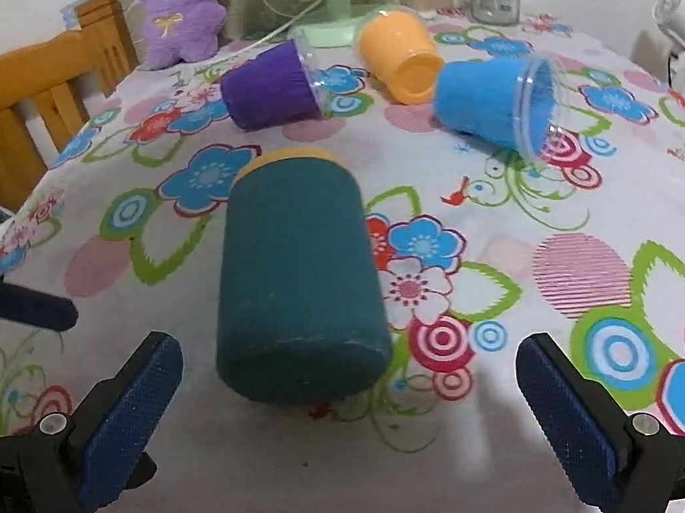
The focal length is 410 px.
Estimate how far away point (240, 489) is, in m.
0.127
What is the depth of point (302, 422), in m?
0.149
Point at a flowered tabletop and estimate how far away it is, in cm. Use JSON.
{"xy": [650, 272], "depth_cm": 17.7}
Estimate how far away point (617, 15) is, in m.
0.641
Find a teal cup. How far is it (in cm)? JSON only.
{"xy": [300, 281], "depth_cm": 13.5}
